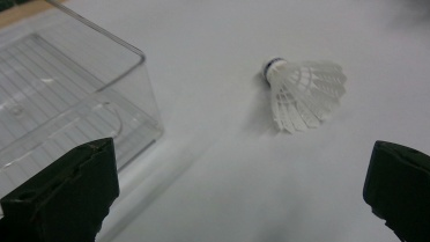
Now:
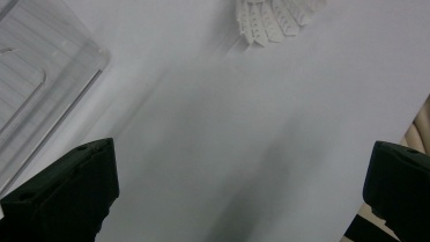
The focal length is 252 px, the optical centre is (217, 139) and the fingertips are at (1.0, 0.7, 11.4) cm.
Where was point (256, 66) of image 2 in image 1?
[285, 148]
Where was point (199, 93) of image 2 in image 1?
[236, 165]
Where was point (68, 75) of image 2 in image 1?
[127, 141]
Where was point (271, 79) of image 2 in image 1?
[298, 158]
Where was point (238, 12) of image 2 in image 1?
[272, 105]
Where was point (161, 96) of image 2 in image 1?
[202, 165]
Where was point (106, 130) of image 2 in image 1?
[151, 187]
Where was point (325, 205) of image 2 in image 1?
out of view
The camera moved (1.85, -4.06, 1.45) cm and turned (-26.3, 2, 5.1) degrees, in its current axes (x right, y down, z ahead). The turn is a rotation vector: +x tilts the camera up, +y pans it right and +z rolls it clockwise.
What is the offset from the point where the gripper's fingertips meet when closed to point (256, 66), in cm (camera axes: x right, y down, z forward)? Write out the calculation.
Match in image 1: (285, 148)
Lens distortion: small
With the camera's turn undone = (285, 148) rotated by (26.3, -2, -5.1) degrees = (277, 19)
Disparity in y = 19 - 66 = -47 px
Pixels from centre = 19 - 139 = -120 px
Depth = (focal length * move down - pixels from centre * move ahead) / disparity = (252 * (-4.06) - (-120) * 1.45) / (-47) = (-1023.12 - (-174)) / (-47) = -849.12 / (-47) = 18.1 cm
Right of the camera = (x - centre x) * depth / focal length = (256 - 217) * 18.1 / 252 = 2.8 cm
Down from the camera = (y - centre y) * depth / focal length = (66 - 139) * 18.1 / 252 = -5.2 cm
Offset = (right, down, depth) - fingertips = (2.8, -5.2, 18.1) - (1.0, 0.7, 11.4) = (1.8, -5.9, 6.7) cm
Between the fingers? no
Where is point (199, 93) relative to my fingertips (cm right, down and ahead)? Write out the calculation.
Match in image 1: (236, 165)
Lens distortion: small
With the camera's turn undone = (236, 165) rotated by (26.3, -2, -5.1) degrees = (225, 44)
Disparity in y = 44 - 93 = -49 px
Pixels from centre = 44 - 139 = -95 px
Depth = (focal length * move down - pixels from centre * move ahead) / disparity = (252 * (-4.06) - (-95) * 1.45) / (-49) = (-1023.12 - (-137.75)) / (-49) = -885.37 / (-49) = 18.1 cm
Right of the camera = (x - centre x) * depth / focal length = (199 - 217) * 18.1 / 252 = -1.3 cm
Down from the camera = (y - centre y) * depth / focal length = (93 - 139) * 18.1 / 252 = -3.3 cm
Offset = (right, down, depth) - fingertips = (-1.3, -3.3, 18.1) - (1.0, 0.7, 11.4) = (-2.3, -4.0, 6.7) cm
Between the fingers? no
